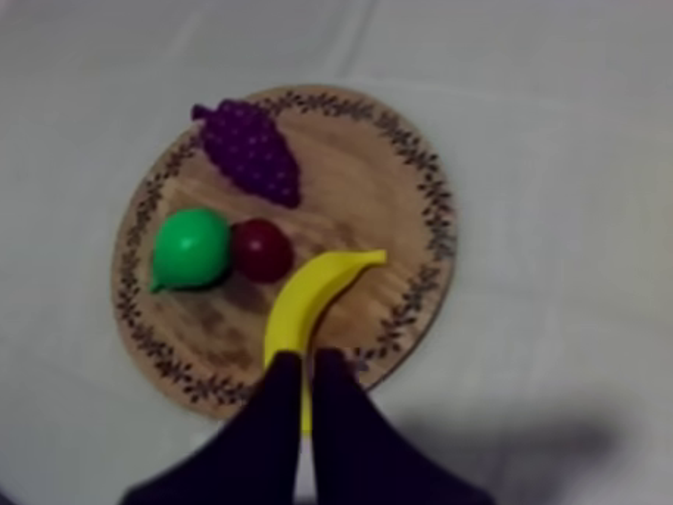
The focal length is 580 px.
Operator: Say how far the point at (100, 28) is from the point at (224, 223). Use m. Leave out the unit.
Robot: 0.434
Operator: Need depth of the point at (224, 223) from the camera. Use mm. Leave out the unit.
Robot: 446
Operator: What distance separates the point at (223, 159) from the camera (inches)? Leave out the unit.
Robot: 18.5
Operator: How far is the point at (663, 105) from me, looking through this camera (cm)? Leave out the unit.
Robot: 43.3
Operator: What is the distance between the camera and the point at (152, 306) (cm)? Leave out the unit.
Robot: 47.3
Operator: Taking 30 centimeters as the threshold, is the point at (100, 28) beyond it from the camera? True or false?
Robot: true
